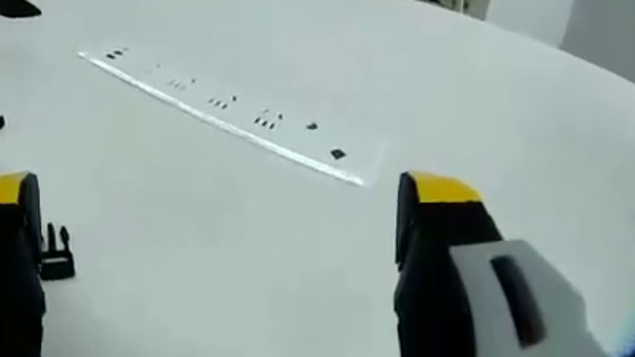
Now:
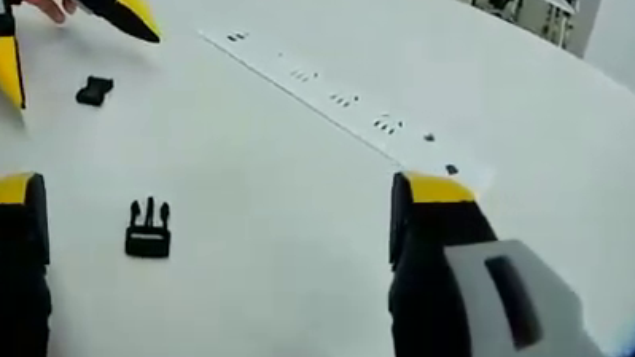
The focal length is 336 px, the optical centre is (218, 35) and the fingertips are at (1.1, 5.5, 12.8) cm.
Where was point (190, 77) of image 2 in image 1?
[75, 100]
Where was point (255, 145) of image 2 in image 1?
[140, 160]
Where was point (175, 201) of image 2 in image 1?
[74, 225]
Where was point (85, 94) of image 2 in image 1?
out of view
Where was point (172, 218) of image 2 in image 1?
[72, 240]
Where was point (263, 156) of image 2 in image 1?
[148, 170]
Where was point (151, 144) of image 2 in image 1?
[46, 173]
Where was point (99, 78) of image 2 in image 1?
out of view
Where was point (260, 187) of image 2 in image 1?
[149, 199]
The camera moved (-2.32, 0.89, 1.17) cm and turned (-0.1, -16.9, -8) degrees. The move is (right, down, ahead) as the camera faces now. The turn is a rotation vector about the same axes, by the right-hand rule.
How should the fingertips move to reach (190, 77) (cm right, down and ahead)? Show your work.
Match in image 1: (75, 100)
Lens distortion: too large to triangulate
Depth by eye ≈ 26.3 cm
Right of the camera = (x − centre x) × depth / focal length = (190 − 218) × 26.3 / 336 = -2.2 cm
Down from the camera = (y − centre y) × depth / focal length = (77 − 35) × 26.3 / 336 = 3.3 cm
From the fingertips = (right, down, depth) − fingertips = (-2.2, 3.3, 26.3) − (1.1, 5.5, 12.8) = (-3.3, -2.2, 13.5) cm
Would closing now pinch that exact spot? no
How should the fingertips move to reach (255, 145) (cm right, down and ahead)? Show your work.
Match in image 1: (140, 160)
Lens distortion: too large to triangulate
Depth by eye ≈ 19.6 cm
Right of the camera ≈ 2.3 cm
Down from the camera ≈ 6.7 cm
From the fingertips = (right, down, depth) − fingertips = (2.3, 6.7, 19.6) − (1.1, 5.5, 12.8) = (1.2, 1.2, 6.8) cm
Would closing now pinch that exact spot? no
